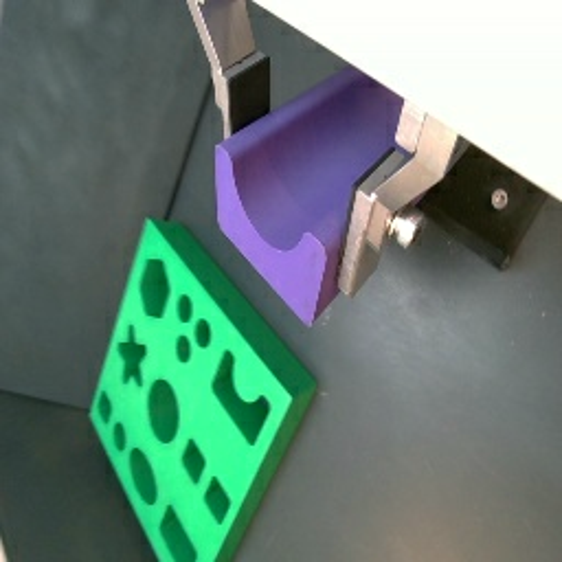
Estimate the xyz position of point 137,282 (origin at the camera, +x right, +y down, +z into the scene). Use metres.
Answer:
(-0.160, -0.001, 0.400)

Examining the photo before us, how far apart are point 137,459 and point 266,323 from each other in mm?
216

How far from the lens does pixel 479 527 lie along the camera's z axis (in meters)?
0.253

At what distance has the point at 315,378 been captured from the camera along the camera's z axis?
1.078 feet

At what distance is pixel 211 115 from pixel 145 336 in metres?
0.207

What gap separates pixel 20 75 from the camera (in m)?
0.363

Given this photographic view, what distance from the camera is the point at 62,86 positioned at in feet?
1.219

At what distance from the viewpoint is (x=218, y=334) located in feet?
1.084

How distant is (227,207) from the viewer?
0.158 m

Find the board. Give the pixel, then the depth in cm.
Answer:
(194, 409), 34.9 cm

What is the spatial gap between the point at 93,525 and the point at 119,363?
6.24 inches

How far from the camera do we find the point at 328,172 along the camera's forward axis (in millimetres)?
167

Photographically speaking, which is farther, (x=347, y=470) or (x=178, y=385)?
(x=178, y=385)

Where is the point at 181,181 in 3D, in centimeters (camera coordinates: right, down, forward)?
(-11.7, -9.6, 43.0)

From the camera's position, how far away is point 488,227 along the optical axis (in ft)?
0.799

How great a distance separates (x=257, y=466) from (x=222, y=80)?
0.248m

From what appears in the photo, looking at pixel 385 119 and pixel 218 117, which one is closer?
pixel 385 119

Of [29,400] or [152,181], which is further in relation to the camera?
[29,400]
